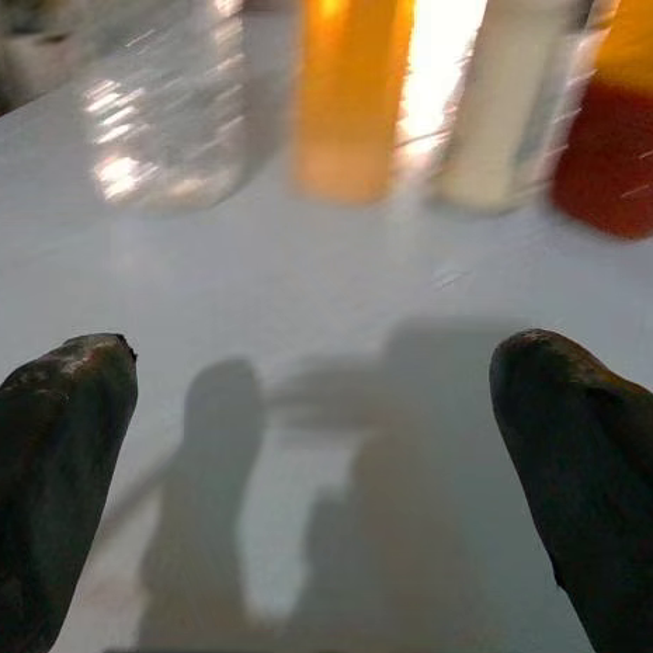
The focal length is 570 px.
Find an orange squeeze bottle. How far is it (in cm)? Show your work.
Pixel: (351, 99)
Edges: (295, 97), (403, 103)
Apparent size = √((403 - 295)² + (103 - 97)²) = 108 px
Real size ≈ 4.3 cm
Depth = focal length · real size / apparent size = 570 · 4.3 / 108 = 22.7 cm
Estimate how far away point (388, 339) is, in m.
0.18
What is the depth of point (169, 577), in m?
0.12
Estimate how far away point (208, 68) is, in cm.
21.3
